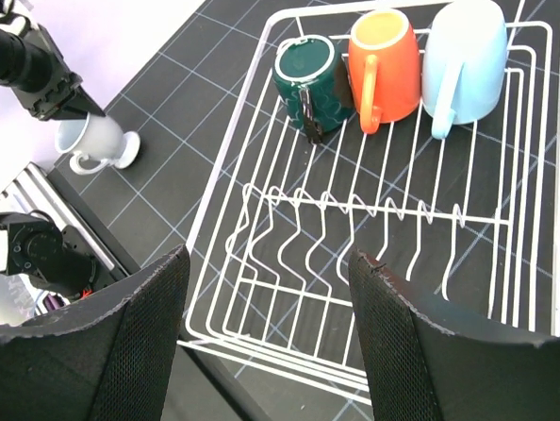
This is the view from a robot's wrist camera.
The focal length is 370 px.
Q: Give an estimate of the distance between the point at (454, 93) and the point at (282, 381). [millimetres]
A: 351
Q: How far back from the lens is the point at (434, 194)? [millimetres]
A: 415
Q: Is the point at (281, 83) less than 240 millimetres away from where the picture was taken? Return a boolean.
A: false
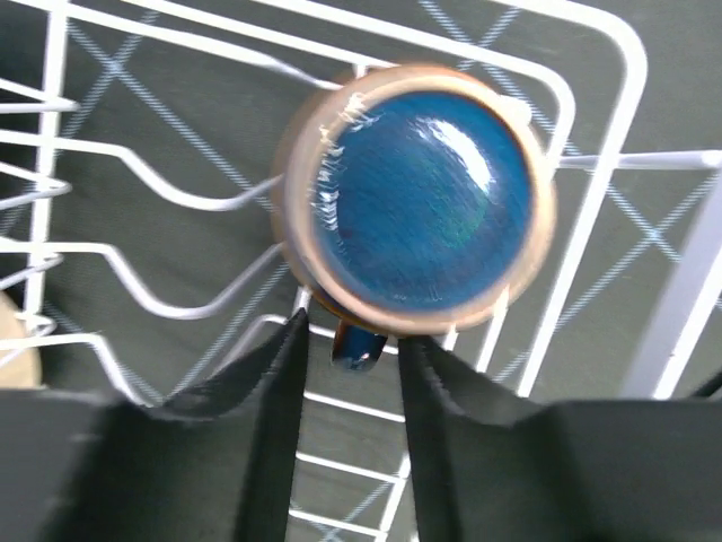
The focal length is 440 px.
Q: Give an estimate of the distance between the point at (46, 198) and the point at (469, 154). [millimetres]
A: 190
Q: How far back from the lens is the point at (146, 166)? [millimetres]
A: 194
Q: Is the point at (469, 154) less than 66 millimetres away from where the picture was taken? Return a boolean.
A: false
